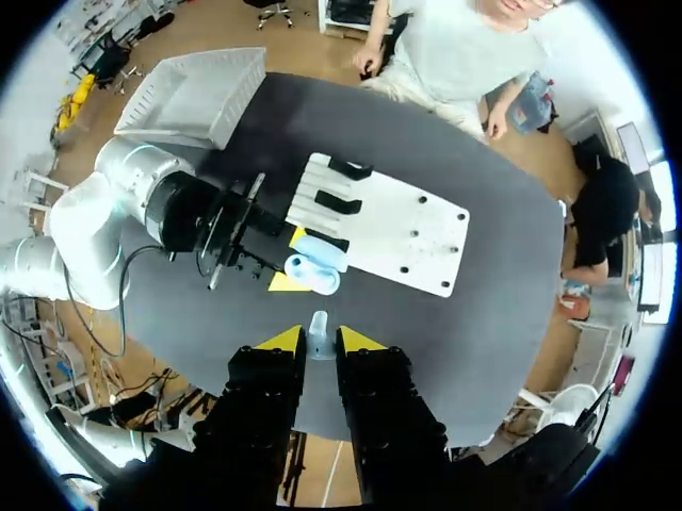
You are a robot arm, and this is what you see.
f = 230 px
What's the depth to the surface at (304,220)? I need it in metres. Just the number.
0.345

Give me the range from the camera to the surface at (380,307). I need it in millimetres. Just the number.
340

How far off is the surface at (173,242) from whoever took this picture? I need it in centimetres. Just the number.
15.2

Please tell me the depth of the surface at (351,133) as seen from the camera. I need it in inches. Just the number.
14.4

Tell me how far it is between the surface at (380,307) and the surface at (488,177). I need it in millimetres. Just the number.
343

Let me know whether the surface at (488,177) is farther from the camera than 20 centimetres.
yes

